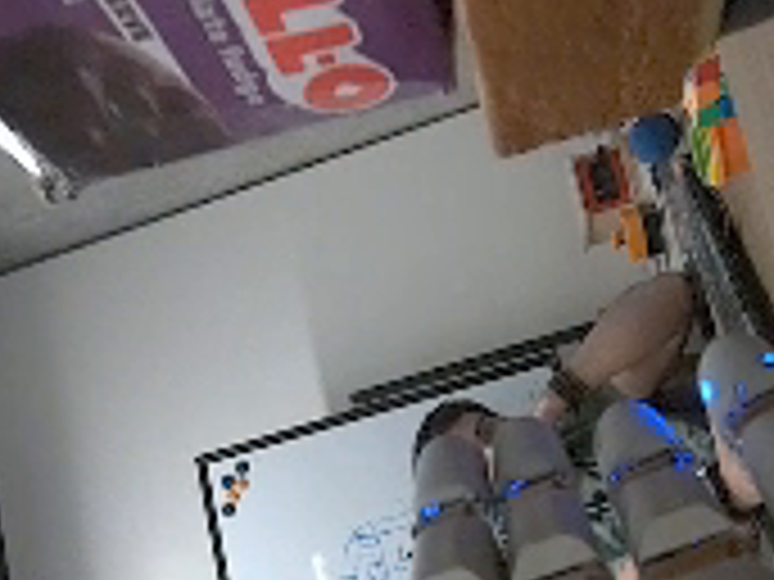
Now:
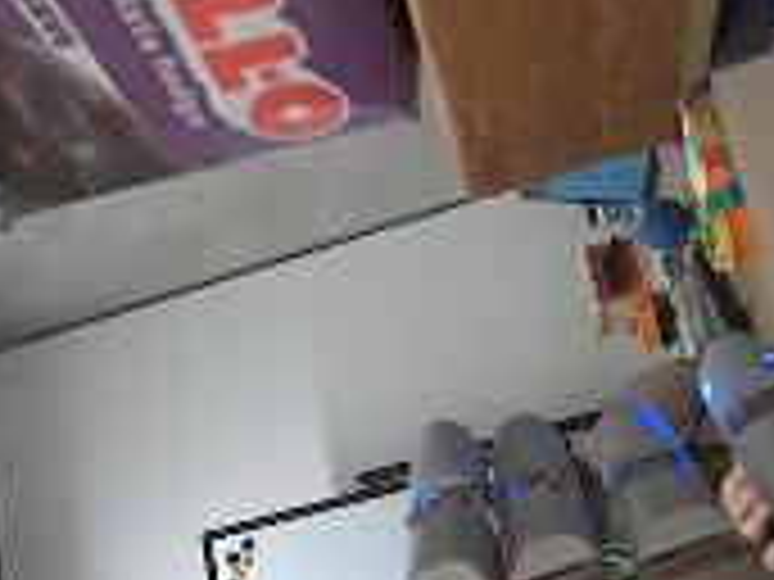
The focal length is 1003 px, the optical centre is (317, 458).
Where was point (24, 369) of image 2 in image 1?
[12, 297]
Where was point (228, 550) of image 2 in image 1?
[223, 472]
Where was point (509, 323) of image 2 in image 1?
[497, 240]
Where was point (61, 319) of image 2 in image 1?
[46, 245]
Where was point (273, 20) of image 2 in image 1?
[332, 13]
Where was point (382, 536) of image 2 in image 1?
[377, 459]
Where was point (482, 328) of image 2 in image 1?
[470, 244]
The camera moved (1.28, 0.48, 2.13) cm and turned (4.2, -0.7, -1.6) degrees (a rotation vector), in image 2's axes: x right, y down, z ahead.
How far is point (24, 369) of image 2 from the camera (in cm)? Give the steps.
In image 1: (12, 297)
Lens distortion: small, but non-square pixels can throw off triangulation
Depth: about 281.5 cm
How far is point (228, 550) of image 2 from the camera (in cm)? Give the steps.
In image 1: (223, 472)
Lens distortion: small
Corrected for the turn = (223, 472) rotated by (-4.2, 0.7, 1.6) degrees = (234, 543)
Parallax in y = 543 - 550 = -7 px, too small to triangulate
Depth: about 202.1 cm
